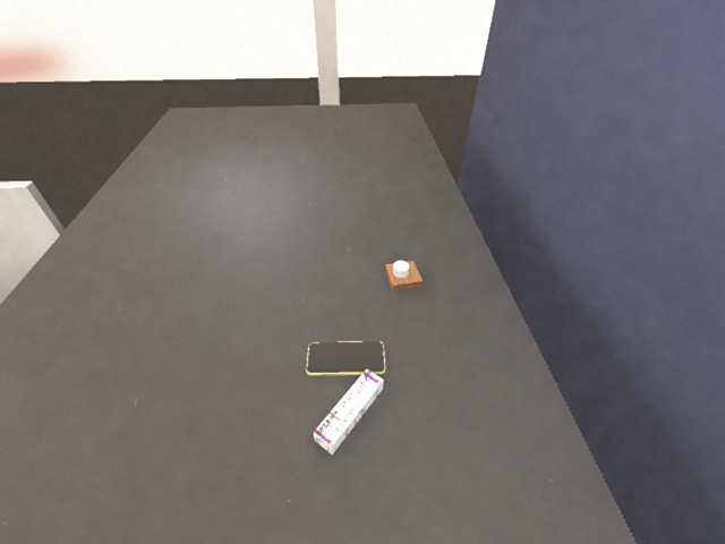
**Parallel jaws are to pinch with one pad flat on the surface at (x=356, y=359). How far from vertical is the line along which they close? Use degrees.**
0°.

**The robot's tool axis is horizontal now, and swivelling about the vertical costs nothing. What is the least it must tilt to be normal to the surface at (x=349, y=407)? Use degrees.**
90°.

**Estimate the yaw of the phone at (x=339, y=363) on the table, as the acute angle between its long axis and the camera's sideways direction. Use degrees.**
1°.

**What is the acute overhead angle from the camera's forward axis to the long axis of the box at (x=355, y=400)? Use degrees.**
36°.

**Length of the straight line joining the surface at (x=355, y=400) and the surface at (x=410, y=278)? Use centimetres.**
31.9 cm.

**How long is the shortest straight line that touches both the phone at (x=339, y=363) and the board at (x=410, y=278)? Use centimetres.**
14.4 cm.

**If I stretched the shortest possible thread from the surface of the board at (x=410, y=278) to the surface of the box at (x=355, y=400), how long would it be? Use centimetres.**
22.3 cm.

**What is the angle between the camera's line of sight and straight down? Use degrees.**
47°.

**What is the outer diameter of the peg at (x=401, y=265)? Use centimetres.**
3.4 cm.

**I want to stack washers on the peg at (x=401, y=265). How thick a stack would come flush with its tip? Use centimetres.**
2.1 cm.

